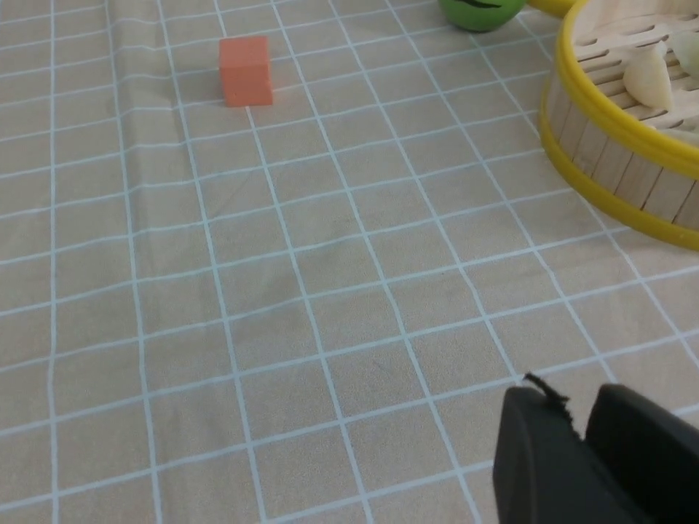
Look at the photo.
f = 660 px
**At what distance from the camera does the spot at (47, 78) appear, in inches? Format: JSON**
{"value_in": 20.2}

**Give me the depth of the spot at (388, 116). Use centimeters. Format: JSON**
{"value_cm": 48.6}

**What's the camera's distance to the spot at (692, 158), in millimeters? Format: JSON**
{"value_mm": 368}

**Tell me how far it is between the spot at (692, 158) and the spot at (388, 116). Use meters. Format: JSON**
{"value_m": 0.202}

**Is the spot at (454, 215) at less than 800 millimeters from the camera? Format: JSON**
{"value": true}

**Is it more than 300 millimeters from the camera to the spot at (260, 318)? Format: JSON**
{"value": true}

